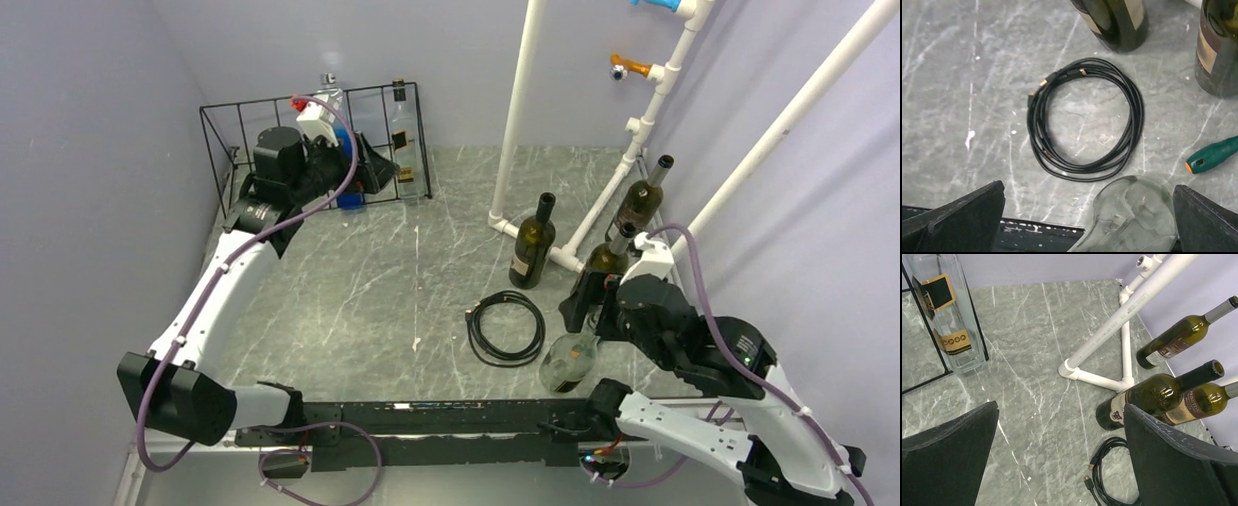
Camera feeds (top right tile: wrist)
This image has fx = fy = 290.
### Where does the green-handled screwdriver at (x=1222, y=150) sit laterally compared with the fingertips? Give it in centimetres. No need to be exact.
Around 15cm right.

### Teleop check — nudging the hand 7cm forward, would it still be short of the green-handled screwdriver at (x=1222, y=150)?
Yep.

